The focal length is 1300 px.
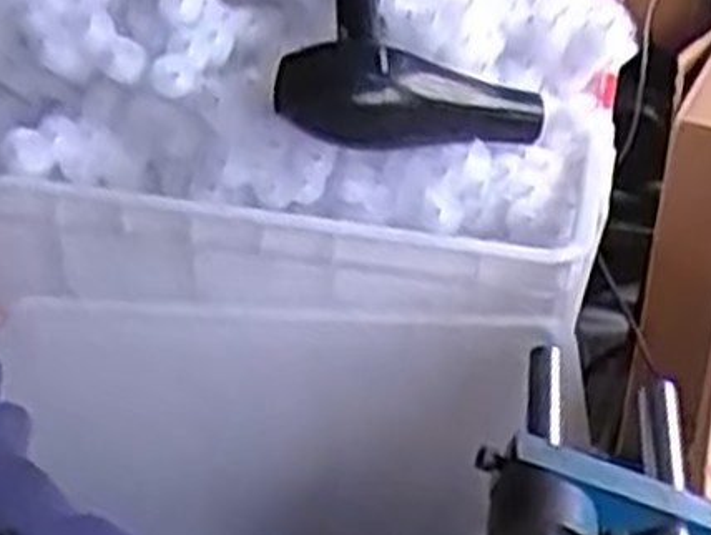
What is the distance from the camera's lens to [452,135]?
106.5 cm

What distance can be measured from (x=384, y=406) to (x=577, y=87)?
35.4cm

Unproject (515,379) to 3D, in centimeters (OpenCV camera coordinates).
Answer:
(11.7, 8.2, 94.1)

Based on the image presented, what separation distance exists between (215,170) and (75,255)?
13.0 centimetres

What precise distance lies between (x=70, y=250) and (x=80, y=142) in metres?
0.108

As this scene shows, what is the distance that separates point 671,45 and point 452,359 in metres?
0.910

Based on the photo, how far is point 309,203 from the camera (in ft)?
3.544

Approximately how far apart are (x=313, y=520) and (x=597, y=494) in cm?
56.2

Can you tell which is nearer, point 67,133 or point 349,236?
point 349,236

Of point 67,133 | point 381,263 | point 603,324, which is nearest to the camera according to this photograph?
point 381,263

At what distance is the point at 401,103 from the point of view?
3.398ft

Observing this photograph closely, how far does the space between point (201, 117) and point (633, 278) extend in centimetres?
87.7

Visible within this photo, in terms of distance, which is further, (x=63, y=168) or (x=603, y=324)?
(x=603, y=324)

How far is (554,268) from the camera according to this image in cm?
95.4

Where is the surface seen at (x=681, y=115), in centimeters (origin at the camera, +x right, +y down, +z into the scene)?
(33.3, -15.5, 131.1)

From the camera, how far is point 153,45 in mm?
1097

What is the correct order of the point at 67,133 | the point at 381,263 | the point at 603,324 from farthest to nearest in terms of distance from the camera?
the point at 603,324 > the point at 67,133 > the point at 381,263

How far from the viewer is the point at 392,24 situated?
1129 mm

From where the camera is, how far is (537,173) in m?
1.077

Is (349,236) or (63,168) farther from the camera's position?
(63,168)

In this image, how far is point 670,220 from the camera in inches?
56.96

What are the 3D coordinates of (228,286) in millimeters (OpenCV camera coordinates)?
(-99, 15, 1017)

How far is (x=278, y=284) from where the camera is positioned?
100.3 cm
